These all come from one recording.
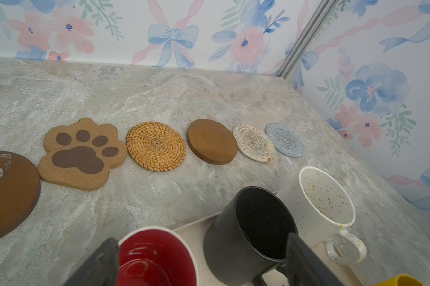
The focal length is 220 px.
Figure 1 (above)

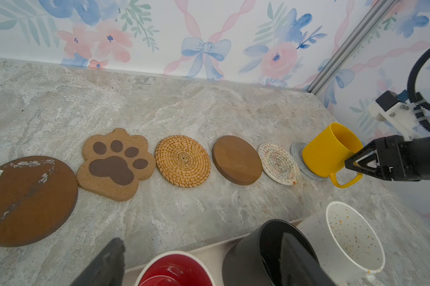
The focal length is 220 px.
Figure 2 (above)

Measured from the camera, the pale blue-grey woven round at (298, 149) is 0.541 m away.
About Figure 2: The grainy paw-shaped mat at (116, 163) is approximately 0.112 m in width.
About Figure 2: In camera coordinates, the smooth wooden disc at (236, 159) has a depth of 0.439 m.
